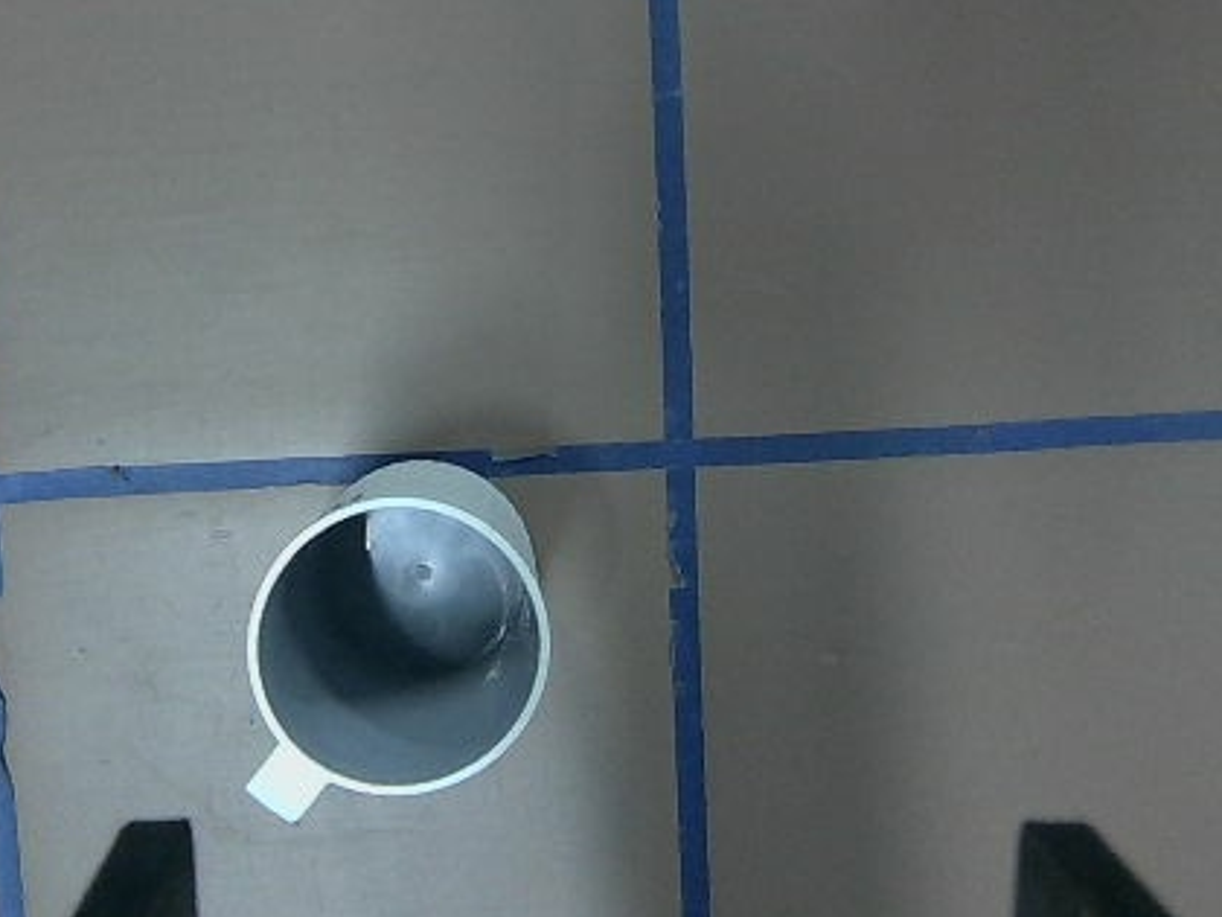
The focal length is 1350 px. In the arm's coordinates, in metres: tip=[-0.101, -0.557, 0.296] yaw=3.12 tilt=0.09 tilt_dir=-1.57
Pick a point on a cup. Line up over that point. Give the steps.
Cup: at (397, 653)
Spot straight below the gripper: (537, 513)
Offset right in the image: about -0.049 m
Offset up in the image: about -0.047 m
Image right, in the arm's axes = (cos(yaw), sin(yaw)) = (cos(3.12), sin(3.12)) = (-1.000, 0.022)
Image up, in the arm's axes = (-sin(yaw), cos(yaw)) = (-0.022, -1.000)
Move = offset right * image right + offset up * image up = -0.049 * (-1.000, 0.022) + (-0.047) * (-0.022, -1.000) = (0.050, 0.046) m
Target = tip + move = (-0.101, -0.557) + (0.050, 0.046) = (-0.051, -0.511) m
Distance to move = sqrt(0.050^2 + 0.046^2) = 0.068 m
Lined up before the move (within 0.02 m)? 0.068 >= 0.02, so no
